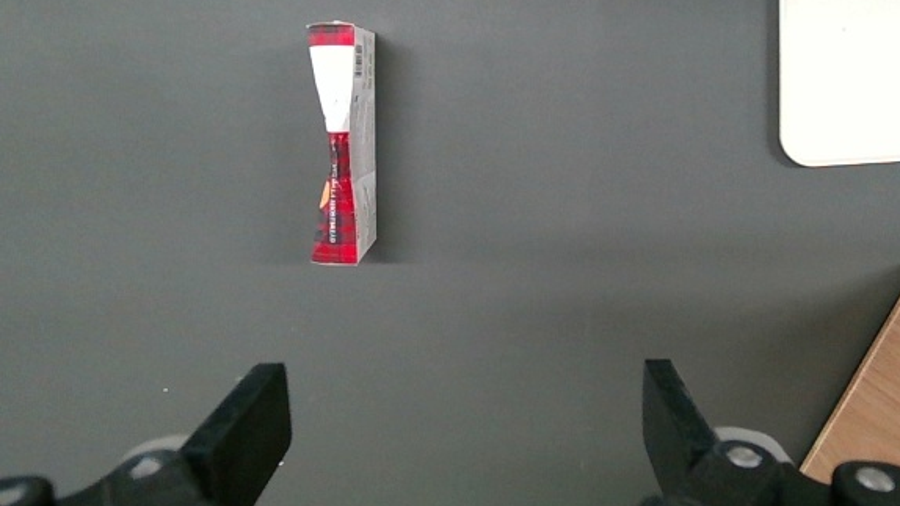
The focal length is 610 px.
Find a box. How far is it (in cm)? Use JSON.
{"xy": [342, 144], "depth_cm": 51.9}
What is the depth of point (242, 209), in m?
0.633
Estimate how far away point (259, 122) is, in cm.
62.0
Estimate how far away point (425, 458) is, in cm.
67.2
